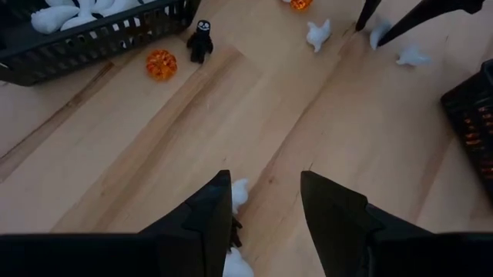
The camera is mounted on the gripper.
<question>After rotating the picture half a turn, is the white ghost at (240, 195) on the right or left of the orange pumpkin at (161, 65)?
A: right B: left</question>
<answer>B</answer>
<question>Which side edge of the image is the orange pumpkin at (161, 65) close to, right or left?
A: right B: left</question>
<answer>B</answer>
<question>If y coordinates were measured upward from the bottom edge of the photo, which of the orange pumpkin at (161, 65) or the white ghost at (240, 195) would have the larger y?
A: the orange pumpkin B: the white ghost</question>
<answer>A</answer>
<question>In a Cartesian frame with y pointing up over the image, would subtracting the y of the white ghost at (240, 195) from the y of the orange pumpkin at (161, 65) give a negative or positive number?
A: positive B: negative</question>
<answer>A</answer>
